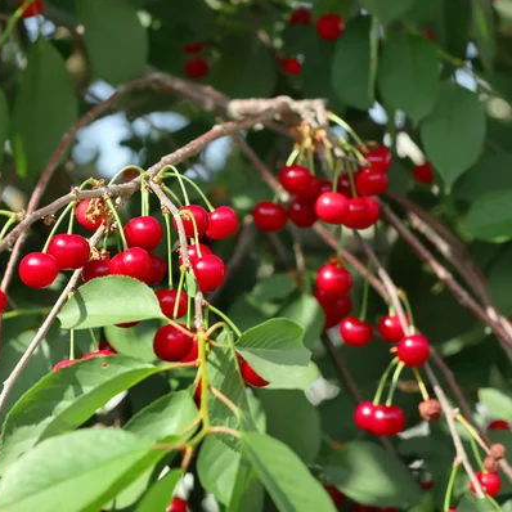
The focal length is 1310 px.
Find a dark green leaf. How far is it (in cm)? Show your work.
Position in the image: (41, 108)
Edge pixels: (31, 175), (52, 45)
Apparent span = sqrt((52 - 31)^2 + (175 - 45)^2) = 132 px
True span: about 7.7 cm
Distance from the camera = focal length * true span / apparent span = 1310 * 7.7 / 132 = 76.4 cm
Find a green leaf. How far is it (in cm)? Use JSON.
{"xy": [66, 402], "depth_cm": 48.4}
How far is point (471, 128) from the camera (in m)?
0.748
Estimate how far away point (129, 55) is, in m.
0.773
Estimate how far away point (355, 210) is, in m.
0.667
